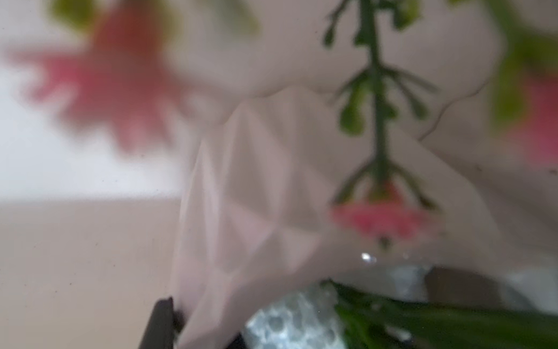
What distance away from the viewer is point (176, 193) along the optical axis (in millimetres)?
155

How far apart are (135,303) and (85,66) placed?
0.107 m

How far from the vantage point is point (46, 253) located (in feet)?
0.510

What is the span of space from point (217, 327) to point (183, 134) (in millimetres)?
81

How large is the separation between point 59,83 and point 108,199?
0.052 metres

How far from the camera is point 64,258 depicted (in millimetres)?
158

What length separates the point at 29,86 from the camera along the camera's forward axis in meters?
0.126

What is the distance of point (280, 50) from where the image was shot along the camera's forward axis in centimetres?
13.8

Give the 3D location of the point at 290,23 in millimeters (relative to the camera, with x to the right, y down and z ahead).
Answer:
(4, -53, 134)

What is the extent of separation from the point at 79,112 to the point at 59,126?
0.011m

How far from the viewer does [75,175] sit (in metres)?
0.144

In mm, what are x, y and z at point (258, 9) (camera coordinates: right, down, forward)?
(-7, -57, 130)

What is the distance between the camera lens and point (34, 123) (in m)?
0.132

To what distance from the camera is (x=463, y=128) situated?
16.5 cm

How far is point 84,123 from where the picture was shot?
136mm

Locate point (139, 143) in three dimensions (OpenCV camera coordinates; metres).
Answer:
(-0.059, -0.012, 0.144)

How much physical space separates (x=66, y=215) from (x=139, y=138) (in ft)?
0.162
